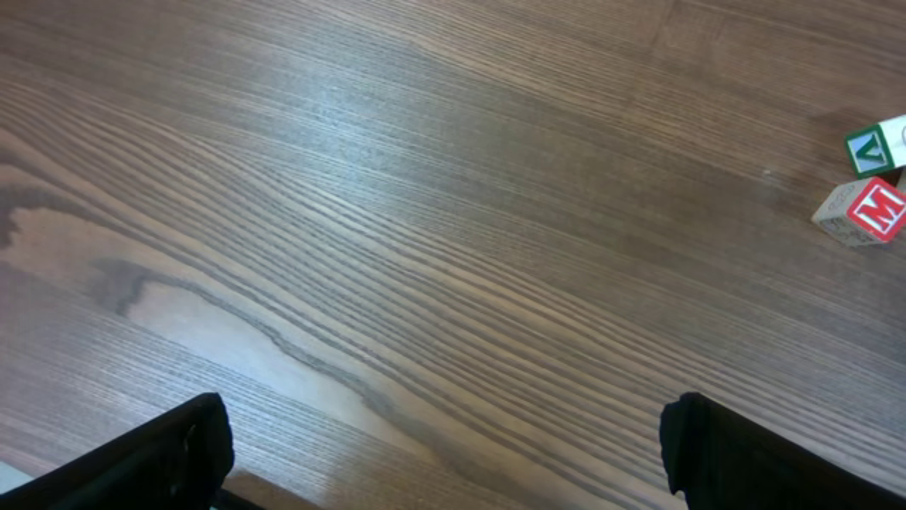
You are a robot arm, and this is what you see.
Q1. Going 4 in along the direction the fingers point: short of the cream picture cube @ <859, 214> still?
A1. yes

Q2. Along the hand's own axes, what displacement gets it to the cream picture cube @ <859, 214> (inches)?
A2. right by 9.6; down by 1.0; forward by 7.4

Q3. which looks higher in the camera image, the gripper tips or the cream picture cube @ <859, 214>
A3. the cream picture cube @ <859, 214>

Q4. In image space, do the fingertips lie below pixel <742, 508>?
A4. no

